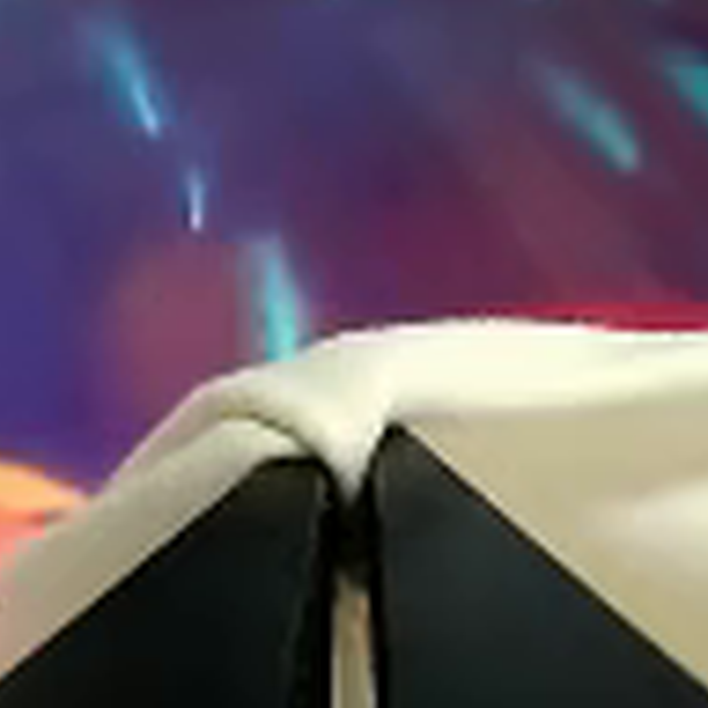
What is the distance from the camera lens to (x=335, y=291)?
32.55 inches

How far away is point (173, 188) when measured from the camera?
2.726ft

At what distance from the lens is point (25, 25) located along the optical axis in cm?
85.6

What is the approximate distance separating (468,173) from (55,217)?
214mm

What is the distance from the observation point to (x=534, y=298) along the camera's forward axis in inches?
33.92

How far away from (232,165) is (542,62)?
0.202m

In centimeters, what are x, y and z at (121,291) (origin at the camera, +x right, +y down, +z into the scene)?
(-10.3, -2.8, 78.9)

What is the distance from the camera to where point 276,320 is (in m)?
0.810

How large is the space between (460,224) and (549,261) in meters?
0.048

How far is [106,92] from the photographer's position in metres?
0.851

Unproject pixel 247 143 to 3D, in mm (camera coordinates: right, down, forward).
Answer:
(-52, -102, 858)

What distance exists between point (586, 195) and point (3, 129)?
0.297 meters

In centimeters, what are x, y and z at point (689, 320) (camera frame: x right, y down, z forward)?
(16.8, -1.7, 88.9)

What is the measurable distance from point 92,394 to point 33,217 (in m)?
0.095

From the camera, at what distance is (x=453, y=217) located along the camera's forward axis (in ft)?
2.866

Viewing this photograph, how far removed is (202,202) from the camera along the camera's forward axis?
831 mm

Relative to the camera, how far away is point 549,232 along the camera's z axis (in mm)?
888

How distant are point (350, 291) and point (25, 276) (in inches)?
5.93
